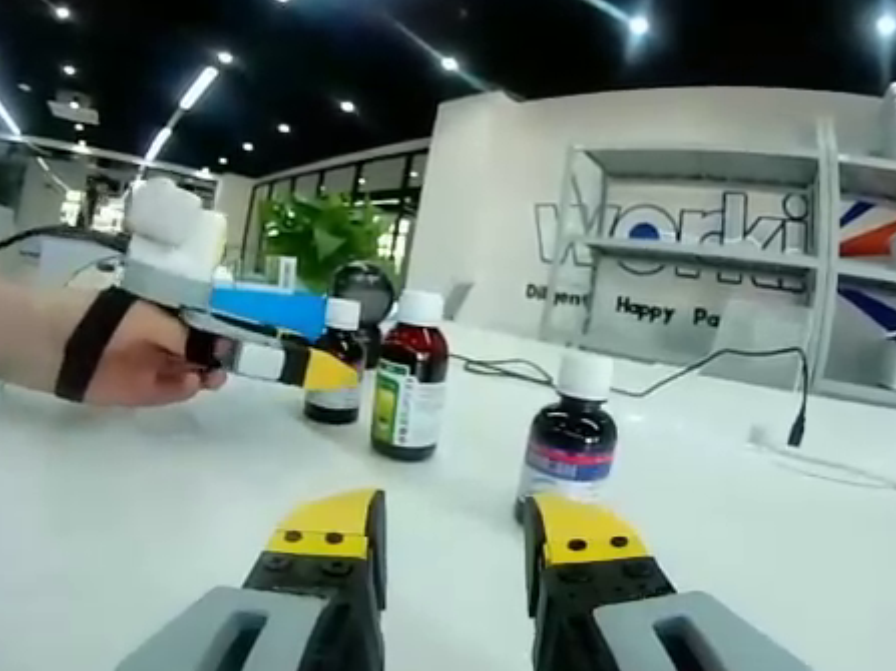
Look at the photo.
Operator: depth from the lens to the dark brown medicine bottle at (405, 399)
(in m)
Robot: Measured from the camera, the dark brown medicine bottle at (405, 399) is 0.268 metres away.
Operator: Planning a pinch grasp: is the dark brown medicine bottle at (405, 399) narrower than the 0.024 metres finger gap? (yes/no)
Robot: no
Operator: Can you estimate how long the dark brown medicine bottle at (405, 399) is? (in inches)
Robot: The object referred to as the dark brown medicine bottle at (405, 399) is roughly 4.6 inches long.
